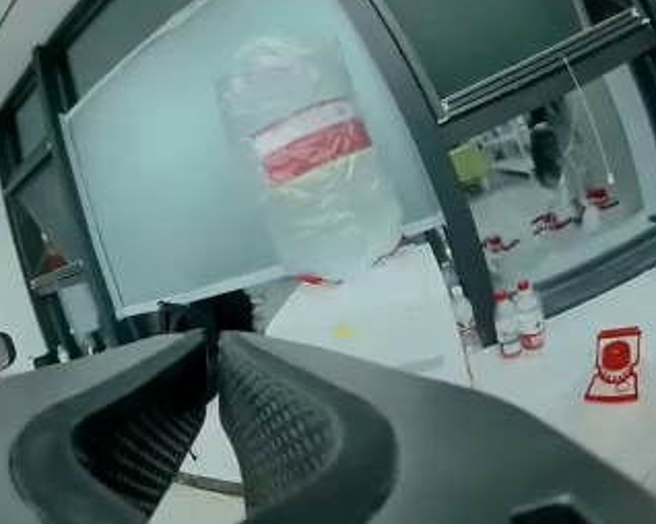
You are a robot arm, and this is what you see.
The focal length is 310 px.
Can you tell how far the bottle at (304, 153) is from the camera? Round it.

roughly 51 centimetres

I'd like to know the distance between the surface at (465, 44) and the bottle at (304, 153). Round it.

roughly 95 centimetres

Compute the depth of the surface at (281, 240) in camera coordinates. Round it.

roughly 58 centimetres

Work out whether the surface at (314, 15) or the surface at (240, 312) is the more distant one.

the surface at (240, 312)

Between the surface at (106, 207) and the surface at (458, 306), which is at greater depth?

the surface at (106, 207)

